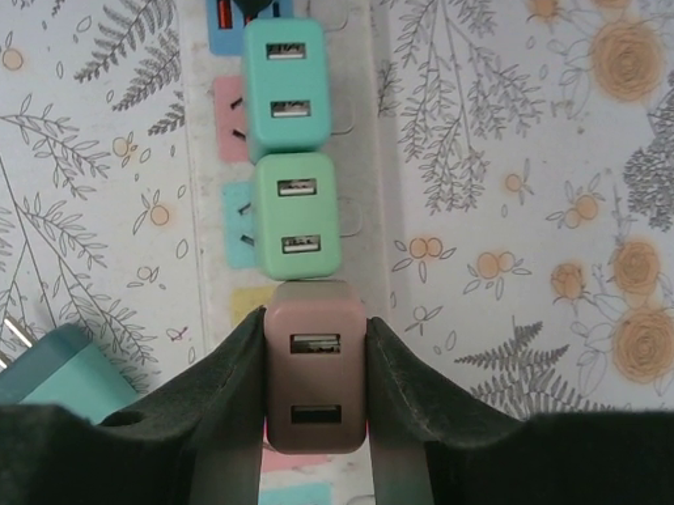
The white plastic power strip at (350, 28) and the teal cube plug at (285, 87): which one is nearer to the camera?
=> The teal cube plug.
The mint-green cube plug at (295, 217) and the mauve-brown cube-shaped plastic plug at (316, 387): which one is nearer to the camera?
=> The mauve-brown cube-shaped plastic plug.
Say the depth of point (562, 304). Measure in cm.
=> 26.3 centimeters.
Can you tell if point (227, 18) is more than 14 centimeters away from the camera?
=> Yes.
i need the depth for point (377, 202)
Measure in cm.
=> 21.4 centimeters.
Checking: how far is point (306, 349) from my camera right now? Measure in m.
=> 0.125 meters.
